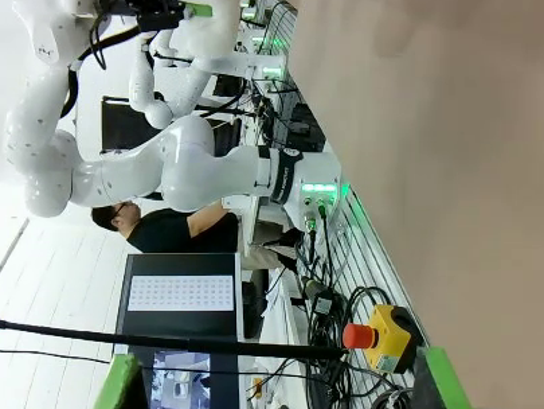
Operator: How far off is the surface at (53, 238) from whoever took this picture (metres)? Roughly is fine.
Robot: 4.0
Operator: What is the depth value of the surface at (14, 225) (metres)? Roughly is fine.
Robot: 4.0
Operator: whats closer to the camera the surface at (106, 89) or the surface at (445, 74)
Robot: surface at (445, 74)
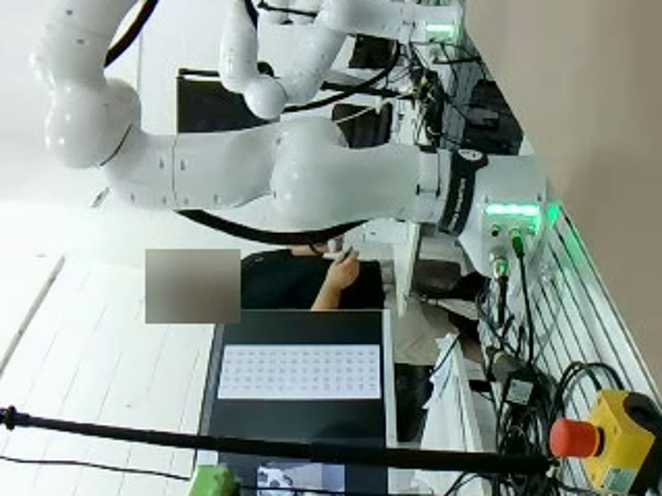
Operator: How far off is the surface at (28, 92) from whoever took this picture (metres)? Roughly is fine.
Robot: 4.9
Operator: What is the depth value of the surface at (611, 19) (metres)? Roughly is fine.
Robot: 0.5
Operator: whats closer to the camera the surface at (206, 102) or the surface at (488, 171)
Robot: surface at (488, 171)
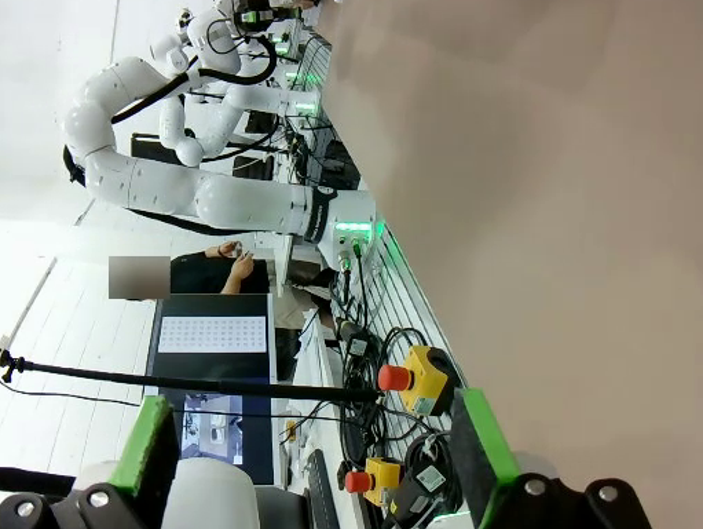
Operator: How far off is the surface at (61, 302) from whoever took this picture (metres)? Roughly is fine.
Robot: 3.5
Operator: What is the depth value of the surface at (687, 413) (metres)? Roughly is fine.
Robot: 0.2
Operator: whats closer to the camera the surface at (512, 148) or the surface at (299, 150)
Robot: surface at (512, 148)
